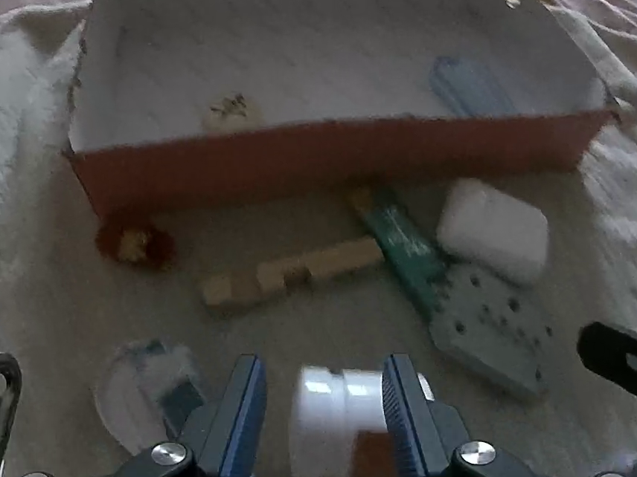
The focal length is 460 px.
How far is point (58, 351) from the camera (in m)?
0.163
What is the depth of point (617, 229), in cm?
23.5
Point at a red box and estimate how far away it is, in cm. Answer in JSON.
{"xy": [327, 155], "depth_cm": 18.9}
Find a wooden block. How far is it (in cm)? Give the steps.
Pixel: (290, 270)
Edge pixels: (201, 299), (381, 250)
Size in the image = √((381 - 201)² + (299 - 250)²) = 187 px
True size ≈ 7.8 cm
Distance from the camera = focal length × true size / size in the image = 460 × 7.8 / 187 = 19.2 cm
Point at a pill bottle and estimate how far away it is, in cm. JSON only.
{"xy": [324, 428], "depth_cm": 12.9}
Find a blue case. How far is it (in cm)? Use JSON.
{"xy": [469, 85], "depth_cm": 25.5}
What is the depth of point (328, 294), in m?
0.193
